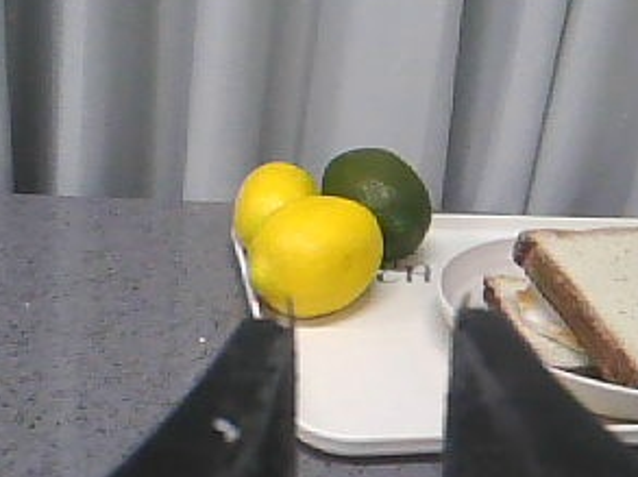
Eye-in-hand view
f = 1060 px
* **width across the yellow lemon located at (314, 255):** 7.3 cm
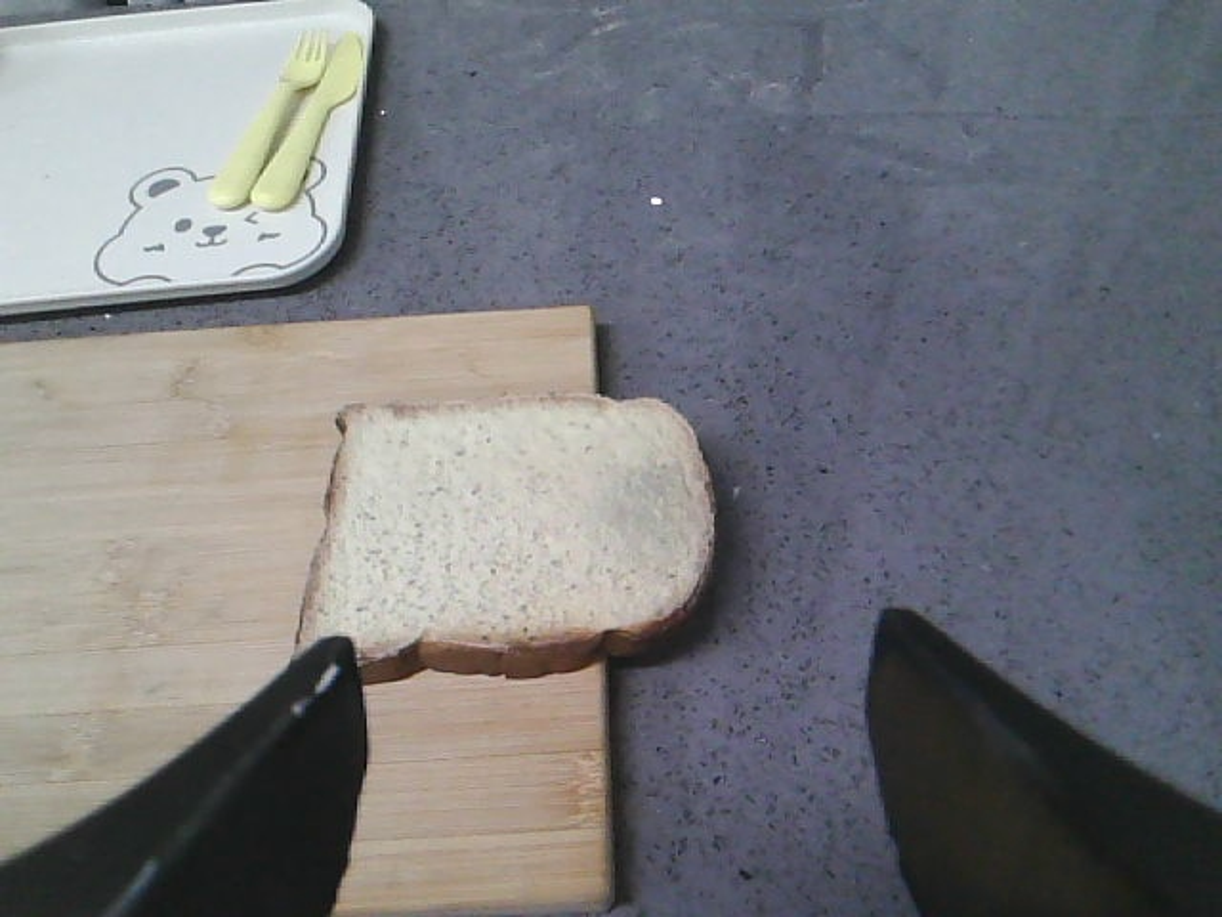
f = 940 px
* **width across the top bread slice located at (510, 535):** 13.6 cm
